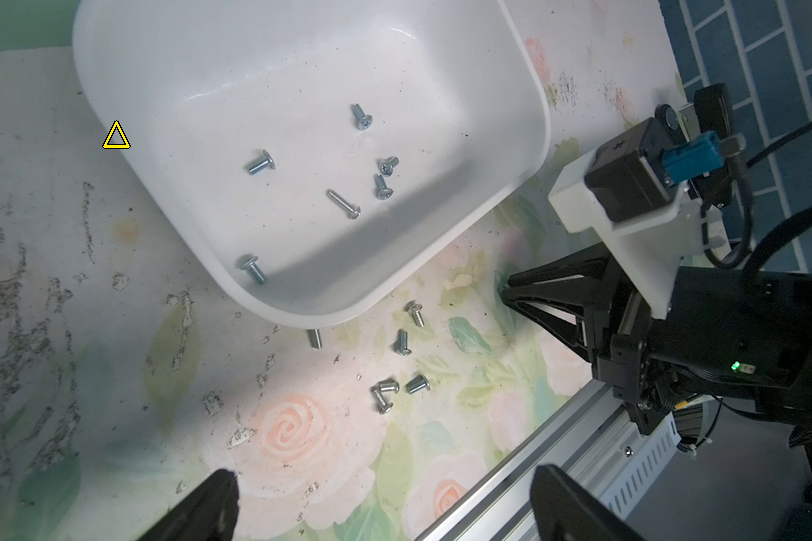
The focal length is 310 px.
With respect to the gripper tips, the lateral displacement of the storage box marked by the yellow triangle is 10 cm to the left.
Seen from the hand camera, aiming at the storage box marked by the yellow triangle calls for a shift up.
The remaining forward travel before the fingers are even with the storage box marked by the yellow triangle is 7 cm.
